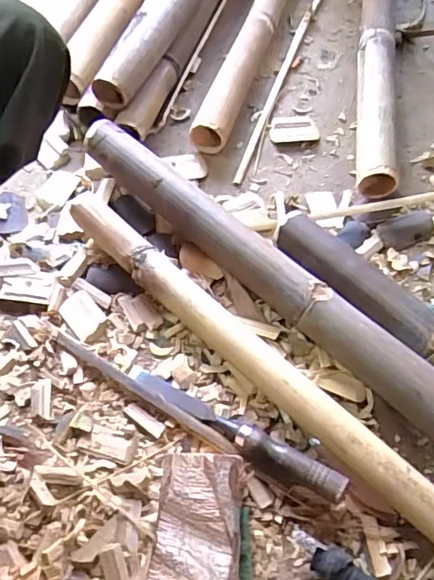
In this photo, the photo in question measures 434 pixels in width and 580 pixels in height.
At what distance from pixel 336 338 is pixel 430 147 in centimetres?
34.3

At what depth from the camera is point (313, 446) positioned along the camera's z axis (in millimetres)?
497

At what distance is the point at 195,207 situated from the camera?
0.563 metres

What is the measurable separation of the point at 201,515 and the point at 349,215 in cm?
37.4

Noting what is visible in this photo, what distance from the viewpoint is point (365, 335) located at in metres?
0.485

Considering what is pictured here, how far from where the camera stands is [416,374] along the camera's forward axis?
18.25 inches

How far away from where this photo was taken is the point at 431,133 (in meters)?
0.679

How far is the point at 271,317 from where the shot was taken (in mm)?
566

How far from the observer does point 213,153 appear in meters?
0.687

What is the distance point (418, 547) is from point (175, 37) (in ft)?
2.279

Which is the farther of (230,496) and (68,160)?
(68,160)

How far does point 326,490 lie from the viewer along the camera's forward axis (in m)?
0.448

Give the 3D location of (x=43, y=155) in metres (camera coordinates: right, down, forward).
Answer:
(-0.238, -0.184, 0.692)

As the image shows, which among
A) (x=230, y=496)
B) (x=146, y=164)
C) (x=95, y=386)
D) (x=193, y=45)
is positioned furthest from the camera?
(x=193, y=45)

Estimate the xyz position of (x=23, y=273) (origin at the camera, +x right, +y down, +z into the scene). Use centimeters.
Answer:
(-22.5, -2.0, 59.2)

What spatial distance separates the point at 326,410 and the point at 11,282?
38.0 centimetres

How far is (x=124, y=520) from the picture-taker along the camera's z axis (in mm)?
473

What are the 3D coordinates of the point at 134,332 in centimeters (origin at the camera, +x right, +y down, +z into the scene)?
(-9.2, 4.7, 56.4)

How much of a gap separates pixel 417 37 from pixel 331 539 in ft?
2.340

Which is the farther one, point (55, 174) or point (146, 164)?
point (55, 174)

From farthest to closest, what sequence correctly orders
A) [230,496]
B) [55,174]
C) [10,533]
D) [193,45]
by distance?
[193,45]
[55,174]
[10,533]
[230,496]

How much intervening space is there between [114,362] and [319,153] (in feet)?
1.276
